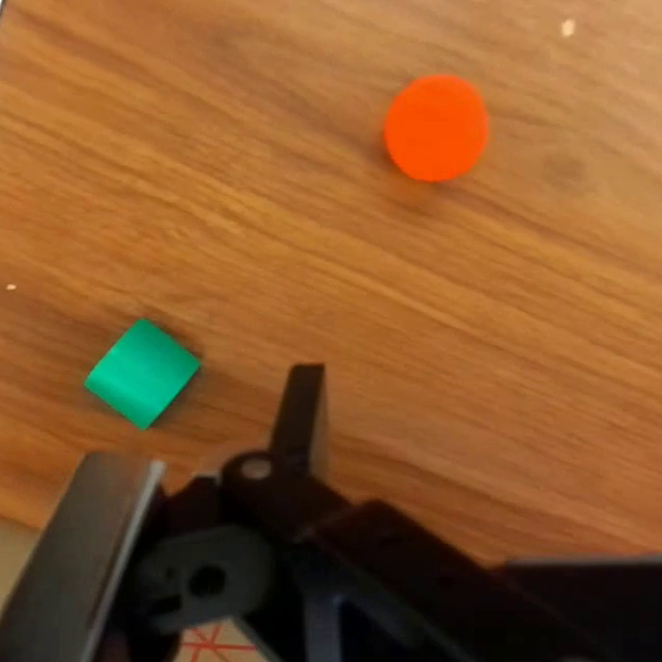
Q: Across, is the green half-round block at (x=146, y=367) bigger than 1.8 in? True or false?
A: False
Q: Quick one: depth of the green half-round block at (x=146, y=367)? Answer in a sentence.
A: Seen from the camera, the green half-round block at (x=146, y=367) lies at a depth of 11.4 in.
